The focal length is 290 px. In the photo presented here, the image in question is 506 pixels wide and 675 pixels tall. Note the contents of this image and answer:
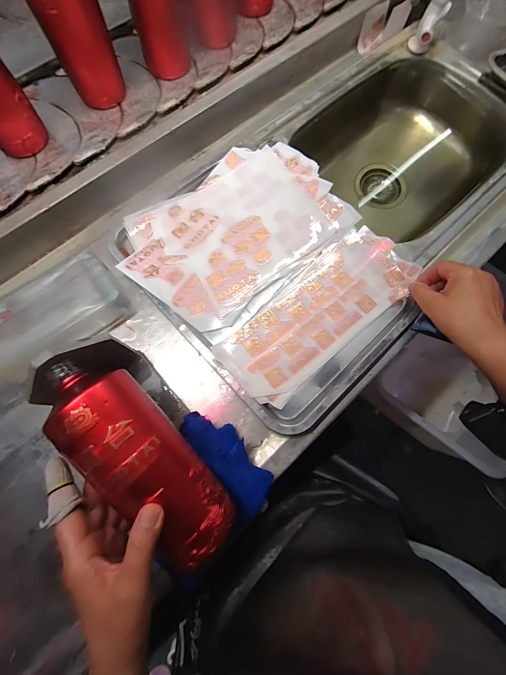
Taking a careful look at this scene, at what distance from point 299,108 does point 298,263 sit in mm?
318

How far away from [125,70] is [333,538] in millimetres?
773

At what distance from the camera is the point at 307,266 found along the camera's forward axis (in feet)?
1.42

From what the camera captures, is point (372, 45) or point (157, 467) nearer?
point (157, 467)

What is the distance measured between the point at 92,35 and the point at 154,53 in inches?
3.85

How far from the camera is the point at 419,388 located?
1129mm

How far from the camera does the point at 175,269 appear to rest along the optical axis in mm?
426

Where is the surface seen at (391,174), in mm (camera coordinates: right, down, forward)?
(288, -339, 606)

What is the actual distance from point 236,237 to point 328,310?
0.18 metres

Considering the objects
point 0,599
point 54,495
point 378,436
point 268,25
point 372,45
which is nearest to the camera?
point 54,495

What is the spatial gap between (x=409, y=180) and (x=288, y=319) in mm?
448

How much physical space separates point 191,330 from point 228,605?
13.32 inches

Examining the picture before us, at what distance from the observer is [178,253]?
1.421 feet

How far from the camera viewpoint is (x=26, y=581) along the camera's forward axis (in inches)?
13.62

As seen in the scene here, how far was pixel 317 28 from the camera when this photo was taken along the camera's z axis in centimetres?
55.7

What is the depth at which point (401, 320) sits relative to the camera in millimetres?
403

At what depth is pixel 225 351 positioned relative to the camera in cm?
38.4

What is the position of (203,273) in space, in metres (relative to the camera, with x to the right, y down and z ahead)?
(-0.073, -0.094, 0.427)

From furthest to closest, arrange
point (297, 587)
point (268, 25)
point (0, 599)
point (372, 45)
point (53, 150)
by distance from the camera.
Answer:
point (372, 45)
point (268, 25)
point (53, 150)
point (0, 599)
point (297, 587)

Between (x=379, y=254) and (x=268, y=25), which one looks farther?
(x=268, y=25)

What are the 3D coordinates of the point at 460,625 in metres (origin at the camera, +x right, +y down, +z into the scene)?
(0.135, 0.187, 0.190)

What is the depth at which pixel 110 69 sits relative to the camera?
452mm

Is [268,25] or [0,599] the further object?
[268,25]
